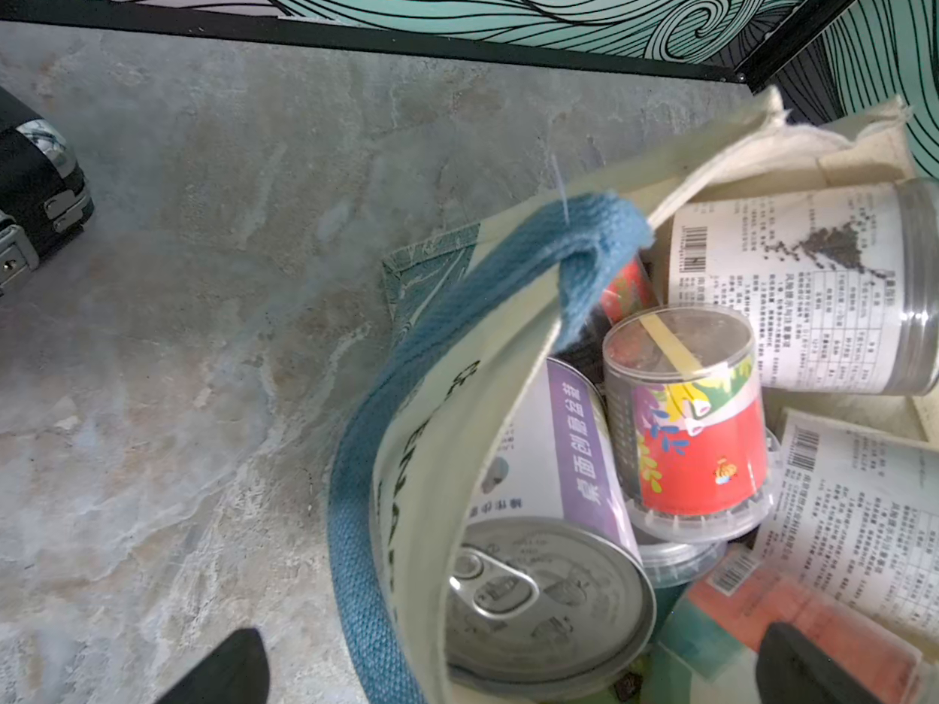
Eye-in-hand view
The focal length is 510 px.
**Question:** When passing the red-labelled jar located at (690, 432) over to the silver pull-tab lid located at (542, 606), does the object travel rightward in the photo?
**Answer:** no

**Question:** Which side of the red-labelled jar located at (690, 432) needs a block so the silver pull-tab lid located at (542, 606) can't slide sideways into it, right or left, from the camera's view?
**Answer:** left

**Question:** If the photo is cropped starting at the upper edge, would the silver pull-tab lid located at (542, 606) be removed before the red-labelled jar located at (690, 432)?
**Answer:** no

